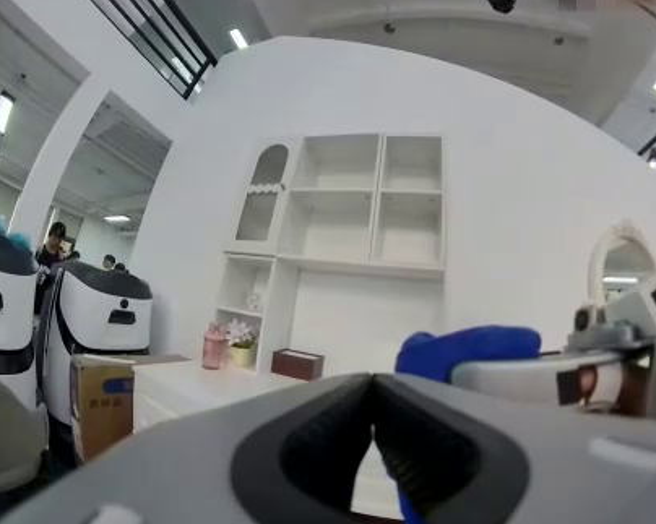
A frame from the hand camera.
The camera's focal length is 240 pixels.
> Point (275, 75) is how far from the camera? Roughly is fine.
around 71 in
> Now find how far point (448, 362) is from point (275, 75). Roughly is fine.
around 96 in
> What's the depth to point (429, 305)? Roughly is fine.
around 40 in
